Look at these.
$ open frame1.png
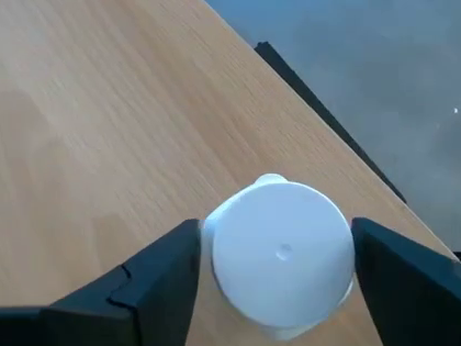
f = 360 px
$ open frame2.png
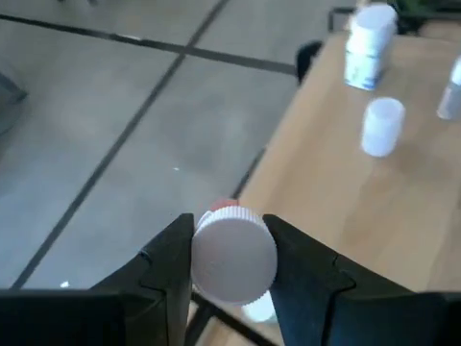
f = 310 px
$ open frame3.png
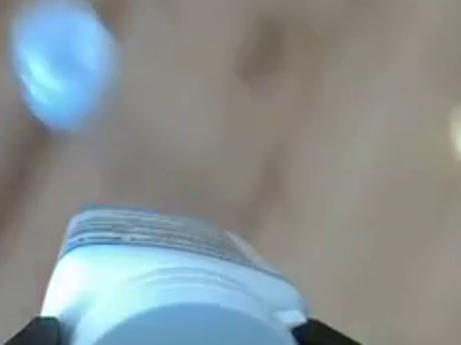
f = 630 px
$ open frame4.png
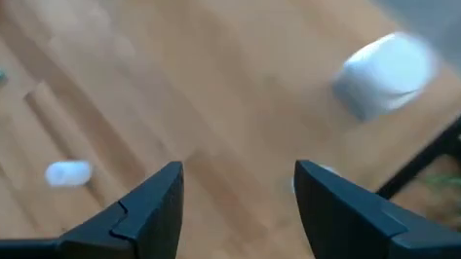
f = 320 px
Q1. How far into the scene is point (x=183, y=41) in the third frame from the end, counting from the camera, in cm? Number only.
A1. 218.3

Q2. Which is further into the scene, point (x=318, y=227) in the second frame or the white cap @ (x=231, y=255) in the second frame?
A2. point (x=318, y=227) in the second frame

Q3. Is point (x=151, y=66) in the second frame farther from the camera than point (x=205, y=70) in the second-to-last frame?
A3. yes

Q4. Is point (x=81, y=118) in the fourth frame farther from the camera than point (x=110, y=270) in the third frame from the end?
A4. no

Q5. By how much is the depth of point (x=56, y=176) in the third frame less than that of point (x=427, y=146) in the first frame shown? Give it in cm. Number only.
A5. 92.6

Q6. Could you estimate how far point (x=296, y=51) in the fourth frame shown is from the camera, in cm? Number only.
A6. 30.2

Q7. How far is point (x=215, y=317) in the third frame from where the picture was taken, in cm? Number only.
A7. 8.9

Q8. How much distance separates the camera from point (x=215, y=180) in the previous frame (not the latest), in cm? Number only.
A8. 29.6

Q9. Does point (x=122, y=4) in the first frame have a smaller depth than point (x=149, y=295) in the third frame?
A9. no

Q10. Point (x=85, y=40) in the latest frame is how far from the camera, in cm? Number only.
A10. 48.3

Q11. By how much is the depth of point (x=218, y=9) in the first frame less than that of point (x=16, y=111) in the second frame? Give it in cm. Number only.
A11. 100.8

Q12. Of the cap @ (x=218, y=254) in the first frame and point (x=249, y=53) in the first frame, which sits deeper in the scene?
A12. point (x=249, y=53) in the first frame

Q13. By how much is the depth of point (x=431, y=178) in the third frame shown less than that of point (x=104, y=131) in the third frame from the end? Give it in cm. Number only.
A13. 164.8

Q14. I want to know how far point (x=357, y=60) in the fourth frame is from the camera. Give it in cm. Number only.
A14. 23.3

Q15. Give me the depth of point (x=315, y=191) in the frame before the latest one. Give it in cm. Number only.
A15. 31.0

